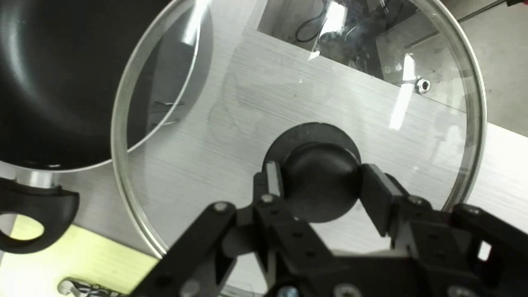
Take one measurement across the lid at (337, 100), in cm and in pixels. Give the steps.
Actual size ≈ 24.1 cm
Edges: (112, 136), (481, 78)
Size in pixels = √((481 − 112)² + (136 − 78)²) = 374 px
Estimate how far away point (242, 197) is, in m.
0.366
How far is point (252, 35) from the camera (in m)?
0.337
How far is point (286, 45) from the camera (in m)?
0.338
